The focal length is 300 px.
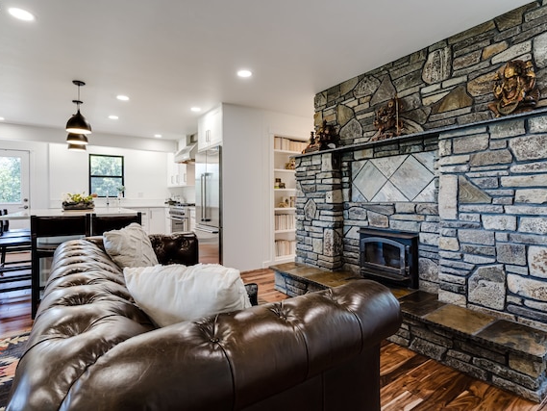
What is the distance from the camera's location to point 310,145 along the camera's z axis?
3833mm

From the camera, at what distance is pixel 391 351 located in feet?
7.74

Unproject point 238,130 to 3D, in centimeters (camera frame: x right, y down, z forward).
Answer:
(-53, -113, 450)

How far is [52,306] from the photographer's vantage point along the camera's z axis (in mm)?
916

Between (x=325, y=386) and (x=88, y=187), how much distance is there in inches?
301

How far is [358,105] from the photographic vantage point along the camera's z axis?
347 cm

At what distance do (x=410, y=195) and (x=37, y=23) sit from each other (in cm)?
353

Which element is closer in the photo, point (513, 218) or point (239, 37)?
point (513, 218)

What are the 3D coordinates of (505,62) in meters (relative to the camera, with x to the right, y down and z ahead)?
(1.78, -1.10, 2.37)

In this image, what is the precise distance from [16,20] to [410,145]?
3488 millimetres

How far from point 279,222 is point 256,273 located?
3.17 ft

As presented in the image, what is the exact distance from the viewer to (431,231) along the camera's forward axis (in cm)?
277

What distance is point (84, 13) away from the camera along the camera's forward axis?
219 centimetres

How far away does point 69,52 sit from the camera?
277cm

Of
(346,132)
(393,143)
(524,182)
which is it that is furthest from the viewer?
(346,132)

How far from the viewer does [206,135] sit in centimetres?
488

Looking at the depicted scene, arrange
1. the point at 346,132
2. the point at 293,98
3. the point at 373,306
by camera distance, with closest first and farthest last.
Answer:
1. the point at 373,306
2. the point at 346,132
3. the point at 293,98

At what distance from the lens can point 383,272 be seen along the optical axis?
3.07m

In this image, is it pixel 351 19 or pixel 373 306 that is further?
pixel 351 19

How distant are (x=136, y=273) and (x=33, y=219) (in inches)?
90.6

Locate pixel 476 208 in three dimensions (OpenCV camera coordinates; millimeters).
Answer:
(1513, 22, 2291)

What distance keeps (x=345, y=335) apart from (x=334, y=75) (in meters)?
3.12

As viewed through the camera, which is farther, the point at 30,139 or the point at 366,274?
the point at 30,139
